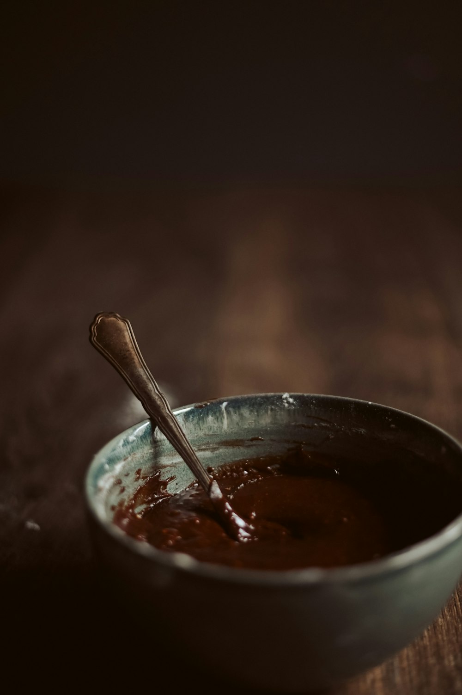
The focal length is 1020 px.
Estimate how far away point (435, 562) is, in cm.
31.8
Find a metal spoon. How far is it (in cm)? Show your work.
Pixel: (158, 409)
Endpoints: (98, 313), (244, 538)
Apparent span = sqrt((244 - 98)^2 + (538 - 313)^2) = 268 px
Real span ≈ 11.0 cm
Distance = focal length * real span / apparent span = 1020 * 11.0 / 268 = 41.9 cm
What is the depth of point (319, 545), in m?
0.369
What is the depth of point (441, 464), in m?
0.382
